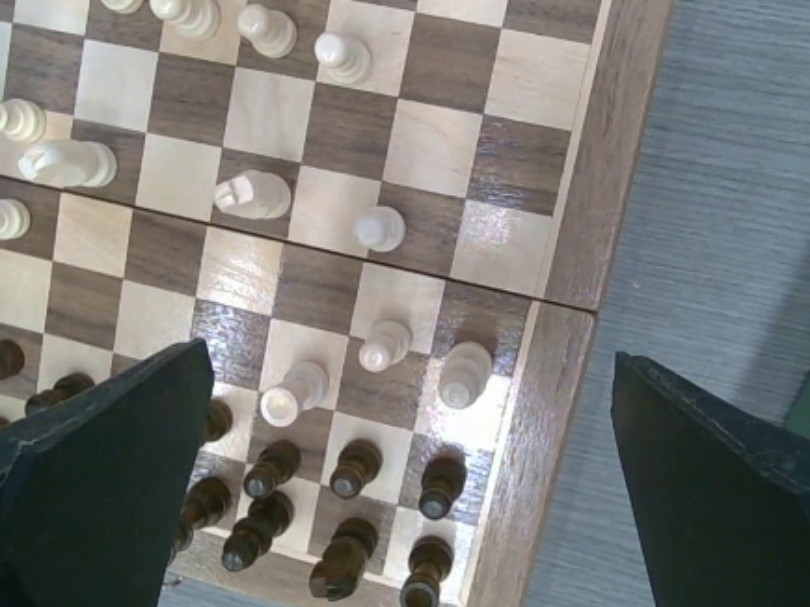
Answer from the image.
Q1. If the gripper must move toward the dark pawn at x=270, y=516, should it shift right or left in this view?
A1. Left

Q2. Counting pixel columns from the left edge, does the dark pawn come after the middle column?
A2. No

